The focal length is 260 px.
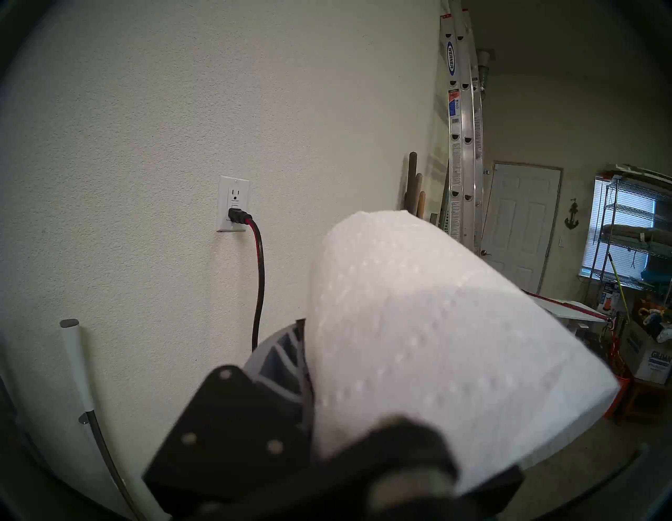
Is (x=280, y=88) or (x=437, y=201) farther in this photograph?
(x=437, y=201)

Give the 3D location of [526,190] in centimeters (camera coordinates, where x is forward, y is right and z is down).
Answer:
(292.3, 244.3, -81.6)

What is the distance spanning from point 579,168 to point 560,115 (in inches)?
27.09

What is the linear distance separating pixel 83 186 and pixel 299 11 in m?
0.611

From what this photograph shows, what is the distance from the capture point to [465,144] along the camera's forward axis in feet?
4.191

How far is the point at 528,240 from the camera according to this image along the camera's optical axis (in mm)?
2991

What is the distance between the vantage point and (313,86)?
24.75 inches

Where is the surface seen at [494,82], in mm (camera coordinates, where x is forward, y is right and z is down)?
(2883, 2116, -2249)

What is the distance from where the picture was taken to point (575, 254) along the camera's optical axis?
266.5 cm

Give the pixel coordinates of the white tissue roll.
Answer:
[417, 327]

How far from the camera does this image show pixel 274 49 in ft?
1.683

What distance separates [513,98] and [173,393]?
4183 millimetres

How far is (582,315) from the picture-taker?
147.0cm

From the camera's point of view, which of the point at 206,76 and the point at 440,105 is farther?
the point at 440,105

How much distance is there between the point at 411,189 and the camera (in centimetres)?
118.2

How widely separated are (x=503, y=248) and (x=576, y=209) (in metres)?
1.013

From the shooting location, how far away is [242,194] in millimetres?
538

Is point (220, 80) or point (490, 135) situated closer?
point (220, 80)
